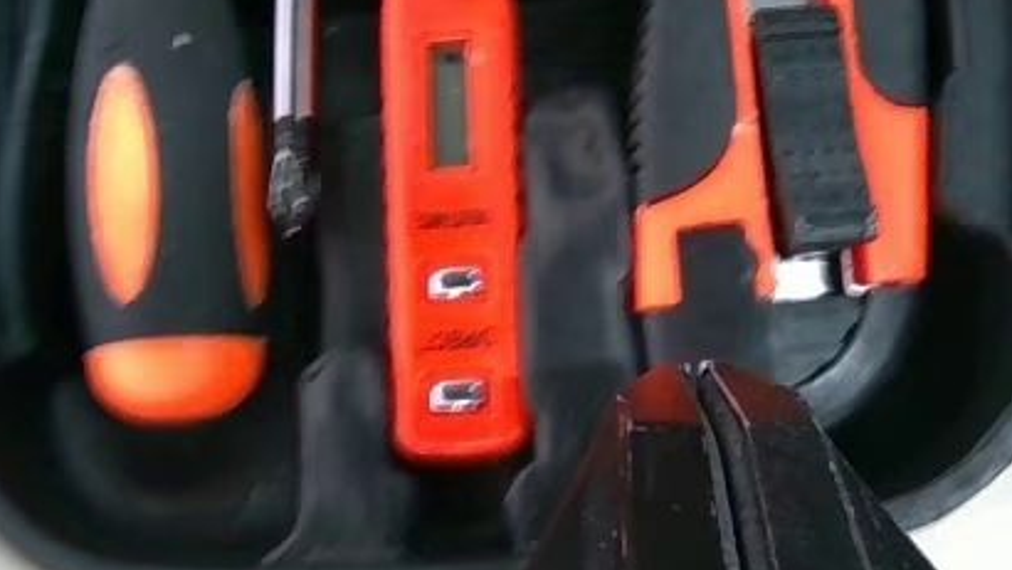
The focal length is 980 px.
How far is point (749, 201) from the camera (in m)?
0.120
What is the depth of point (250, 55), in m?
0.134
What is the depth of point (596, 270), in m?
0.122
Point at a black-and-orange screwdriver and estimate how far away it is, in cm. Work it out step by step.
Location: (169, 238)
Edges: (73, 93), (251, 83)
Apparent size = sqrt((251 - 73)^2 + (93 - 83)^2) = 178 px
Real size ≈ 2.2 cm
Depth = focal length * real size / apparent size = 980 * 2.2 / 178 = 12.1 cm
